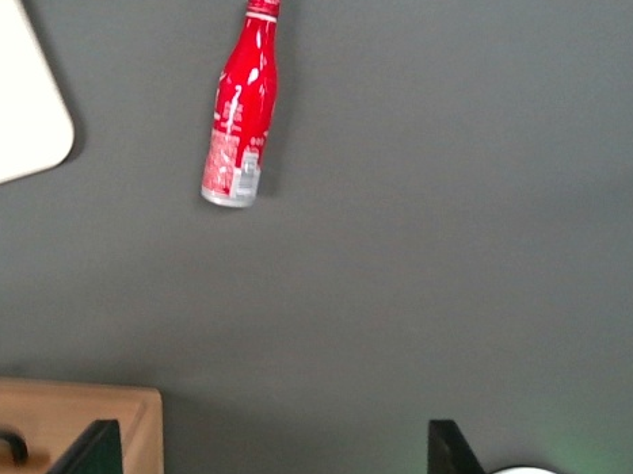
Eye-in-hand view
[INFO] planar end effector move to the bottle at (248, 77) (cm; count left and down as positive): 4, -16
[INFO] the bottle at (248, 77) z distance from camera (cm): 44
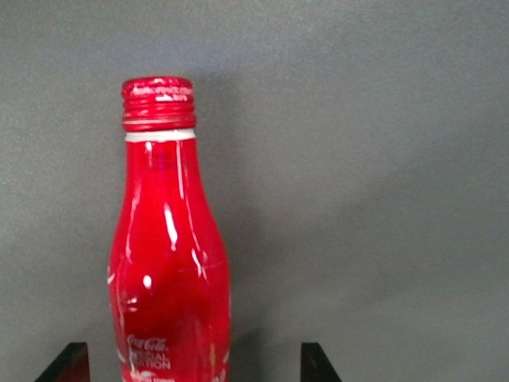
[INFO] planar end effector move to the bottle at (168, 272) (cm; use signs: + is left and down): 1, -4
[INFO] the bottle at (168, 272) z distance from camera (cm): 13
